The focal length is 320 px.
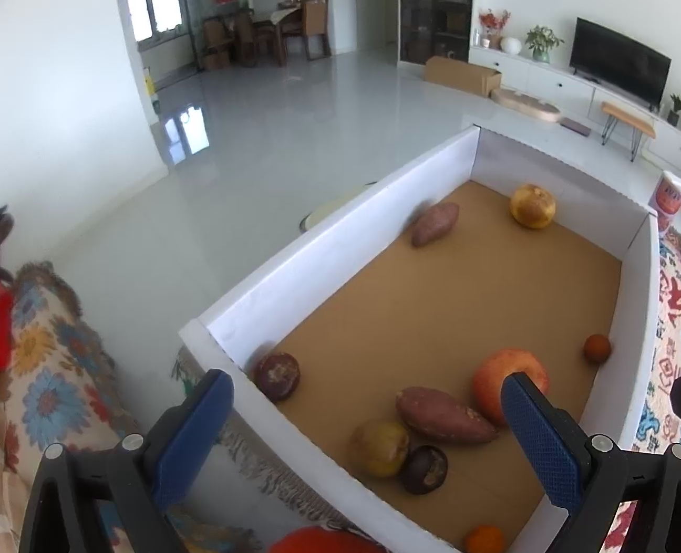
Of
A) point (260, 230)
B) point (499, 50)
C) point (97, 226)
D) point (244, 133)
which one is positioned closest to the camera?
point (260, 230)

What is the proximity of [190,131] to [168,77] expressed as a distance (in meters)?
2.88

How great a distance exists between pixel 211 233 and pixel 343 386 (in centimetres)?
118.8

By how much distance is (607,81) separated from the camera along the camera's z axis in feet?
5.22

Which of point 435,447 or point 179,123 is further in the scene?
point 179,123

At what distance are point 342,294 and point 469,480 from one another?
0.23 metres

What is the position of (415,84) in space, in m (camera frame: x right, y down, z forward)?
(0.632, -1.705, 2.462)

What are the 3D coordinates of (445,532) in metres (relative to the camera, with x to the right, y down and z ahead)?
(0.077, 0.200, 0.185)

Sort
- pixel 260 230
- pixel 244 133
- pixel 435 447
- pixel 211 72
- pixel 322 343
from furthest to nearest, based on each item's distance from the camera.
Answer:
pixel 211 72, pixel 244 133, pixel 260 230, pixel 322 343, pixel 435 447

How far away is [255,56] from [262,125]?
2390 mm

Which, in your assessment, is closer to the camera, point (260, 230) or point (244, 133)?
point (260, 230)

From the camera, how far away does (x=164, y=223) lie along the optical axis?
4.517ft

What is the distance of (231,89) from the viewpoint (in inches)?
109.61

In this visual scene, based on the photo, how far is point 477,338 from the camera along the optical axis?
298mm

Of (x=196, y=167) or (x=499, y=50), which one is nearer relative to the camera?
(x=196, y=167)

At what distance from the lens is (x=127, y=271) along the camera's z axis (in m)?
1.19

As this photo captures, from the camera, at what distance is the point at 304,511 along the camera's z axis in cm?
22.4

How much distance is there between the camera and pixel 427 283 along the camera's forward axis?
34.9 cm

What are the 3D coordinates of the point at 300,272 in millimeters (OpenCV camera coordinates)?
(-34, -4, 276)

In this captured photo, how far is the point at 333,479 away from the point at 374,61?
3938mm

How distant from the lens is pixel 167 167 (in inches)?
68.91

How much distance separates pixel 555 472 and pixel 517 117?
2.62 m

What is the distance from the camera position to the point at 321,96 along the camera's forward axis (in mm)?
2323
